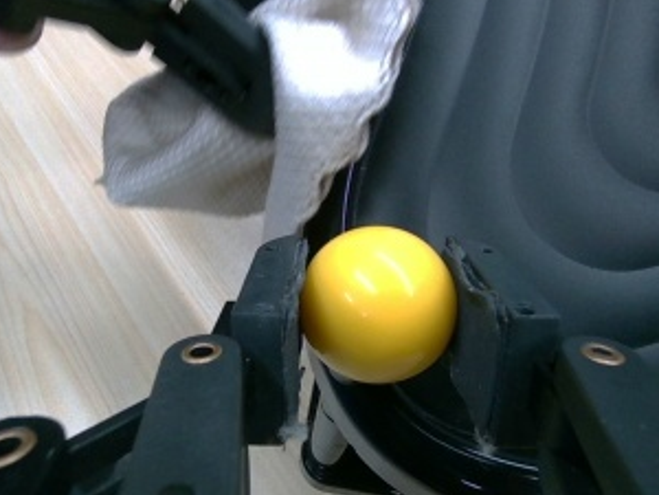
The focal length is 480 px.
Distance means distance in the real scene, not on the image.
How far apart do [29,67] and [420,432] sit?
1.231 ft

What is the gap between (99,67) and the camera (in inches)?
13.61

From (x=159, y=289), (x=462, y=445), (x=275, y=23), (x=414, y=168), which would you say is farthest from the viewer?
(x=159, y=289)

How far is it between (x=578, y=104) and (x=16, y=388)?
0.835 ft

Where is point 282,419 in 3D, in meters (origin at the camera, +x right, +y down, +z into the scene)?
(-0.007, 0.026, 0.074)

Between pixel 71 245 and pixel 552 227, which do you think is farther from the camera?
pixel 71 245

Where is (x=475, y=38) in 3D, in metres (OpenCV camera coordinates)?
(0.050, -0.071, 0.161)

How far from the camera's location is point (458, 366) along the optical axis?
0.091 meters

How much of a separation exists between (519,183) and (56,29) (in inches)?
14.79

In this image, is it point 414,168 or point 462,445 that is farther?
point 414,168

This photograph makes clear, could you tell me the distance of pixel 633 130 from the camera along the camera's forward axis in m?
0.162

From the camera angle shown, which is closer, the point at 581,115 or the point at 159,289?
the point at 581,115

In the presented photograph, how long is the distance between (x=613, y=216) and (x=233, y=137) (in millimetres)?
125

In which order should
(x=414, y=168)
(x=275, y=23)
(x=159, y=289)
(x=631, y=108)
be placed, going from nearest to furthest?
1. (x=275, y=23)
2. (x=414, y=168)
3. (x=631, y=108)
4. (x=159, y=289)

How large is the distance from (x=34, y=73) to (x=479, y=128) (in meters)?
0.324

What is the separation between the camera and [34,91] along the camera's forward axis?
0.325m

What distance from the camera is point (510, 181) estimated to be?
160mm

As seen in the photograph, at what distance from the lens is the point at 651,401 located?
56 millimetres

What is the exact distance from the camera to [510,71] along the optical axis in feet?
0.538

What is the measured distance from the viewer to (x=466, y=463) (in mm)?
95

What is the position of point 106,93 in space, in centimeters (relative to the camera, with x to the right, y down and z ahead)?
(-15.4, -10.6, 32.9)

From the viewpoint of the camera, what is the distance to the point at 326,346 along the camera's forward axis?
90 mm
